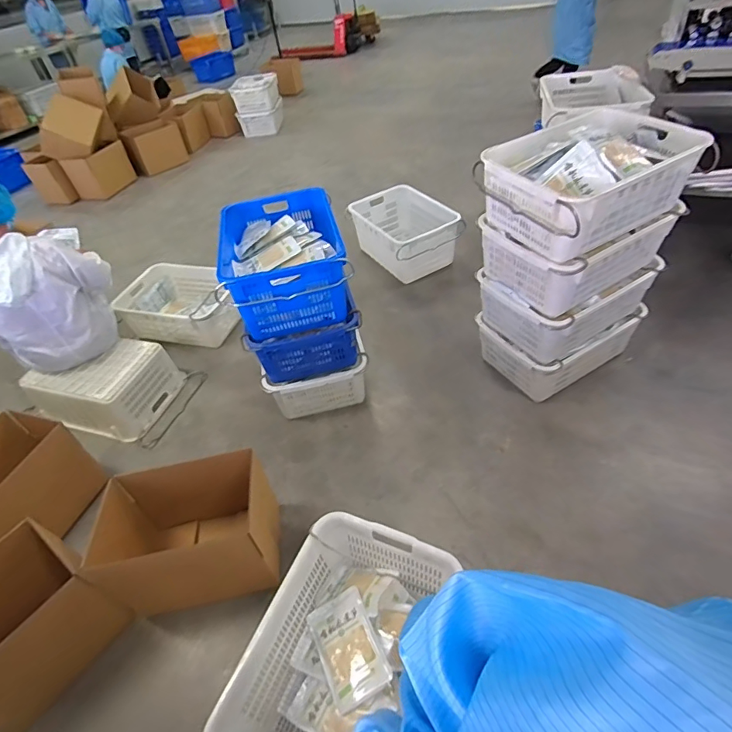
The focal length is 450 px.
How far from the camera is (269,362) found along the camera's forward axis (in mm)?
1767

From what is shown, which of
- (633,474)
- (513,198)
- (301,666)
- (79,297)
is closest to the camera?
(301,666)

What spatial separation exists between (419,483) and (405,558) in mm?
461

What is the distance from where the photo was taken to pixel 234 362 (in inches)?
92.62

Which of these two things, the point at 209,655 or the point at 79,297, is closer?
the point at 209,655

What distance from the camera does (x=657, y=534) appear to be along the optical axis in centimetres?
152.6

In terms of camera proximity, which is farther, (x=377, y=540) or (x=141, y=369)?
(x=141, y=369)

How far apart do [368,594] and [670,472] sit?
1.124m

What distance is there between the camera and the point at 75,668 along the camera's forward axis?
1397 mm

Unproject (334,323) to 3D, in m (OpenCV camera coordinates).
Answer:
(-0.118, -0.162, 1.684)

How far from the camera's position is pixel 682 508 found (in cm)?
151.6

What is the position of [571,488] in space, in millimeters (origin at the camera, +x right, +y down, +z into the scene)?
(748, 444, 1645)

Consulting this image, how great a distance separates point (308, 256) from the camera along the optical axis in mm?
1584

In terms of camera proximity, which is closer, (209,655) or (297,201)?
(209,655)

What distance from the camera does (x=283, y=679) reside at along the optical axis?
1276mm

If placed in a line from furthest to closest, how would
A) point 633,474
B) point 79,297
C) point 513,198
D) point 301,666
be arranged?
1. point 79,297
2. point 633,474
3. point 513,198
4. point 301,666

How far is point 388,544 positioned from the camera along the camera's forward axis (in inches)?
51.15

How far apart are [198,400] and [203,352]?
1.177 feet

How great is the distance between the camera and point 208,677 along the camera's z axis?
135.5cm

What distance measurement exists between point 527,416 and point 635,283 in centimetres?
64.8

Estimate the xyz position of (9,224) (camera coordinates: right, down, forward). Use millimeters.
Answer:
(-1392, -556, 1761)

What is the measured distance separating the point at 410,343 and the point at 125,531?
1.414 m

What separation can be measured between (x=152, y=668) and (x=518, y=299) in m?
1.699
